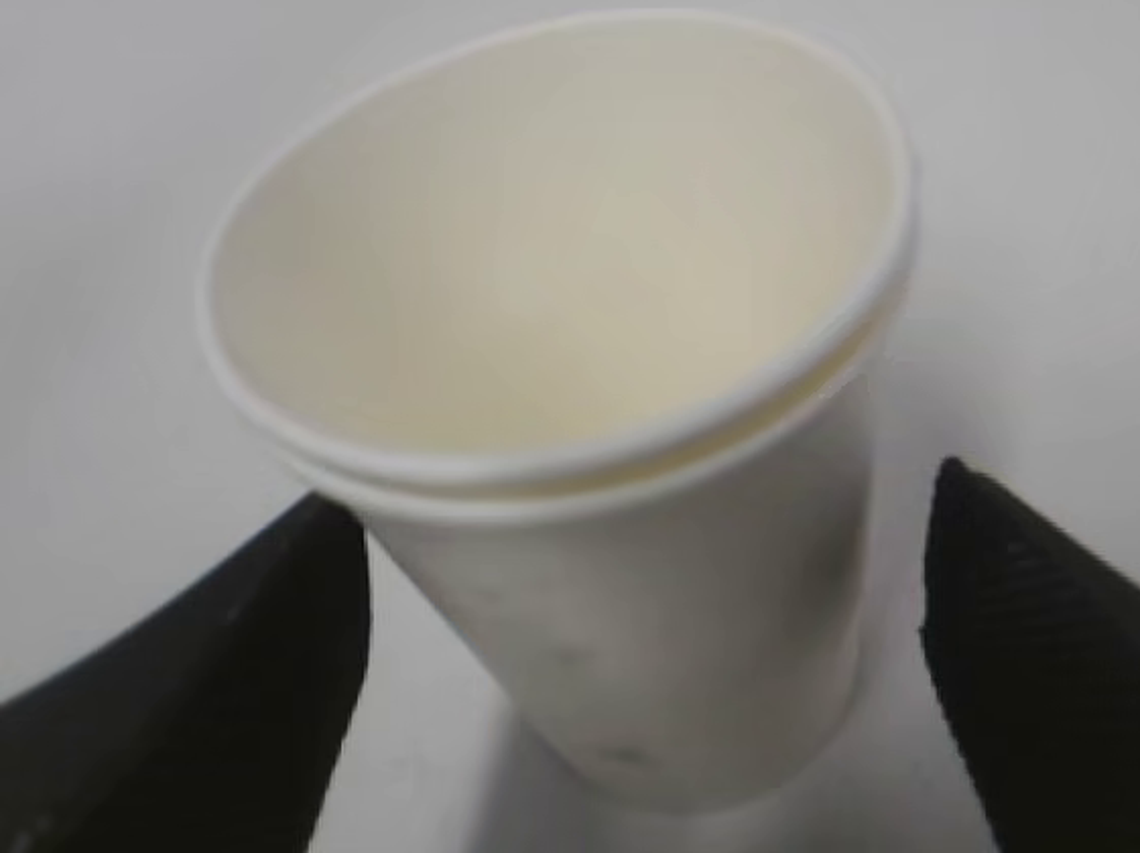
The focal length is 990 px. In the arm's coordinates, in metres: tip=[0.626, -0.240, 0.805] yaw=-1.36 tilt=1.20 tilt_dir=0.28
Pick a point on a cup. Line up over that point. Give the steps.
Cup: at (612, 388)
Where the gripper would land: (689, 691)
Offset right in the image: about -0.005 m
Offset up in the image: about 0.026 m
Image right, in the arm's axes = (cos(yaw), sin(yaw)) = (cos(-1.36), sin(-1.36)) = (0.209, -0.978)
Image up, in the arm's axes = (-sin(yaw), cos(yaw)) = (0.978, 0.209)
Move = offset right * image right + offset up * image up = -0.005 * (0.209, -0.978) + 0.026 * (0.978, 0.209) = (0.024, 0.010) m
New position = tip + move = (0.626, -0.240) + (0.024, 0.010) = (0.650, -0.230) m
Length of the move = sqrt(0.024^2 + 0.010^2) = 0.026 m
Lined up before the move (within 0.02 m)? 0.026 >= 0.02, so no
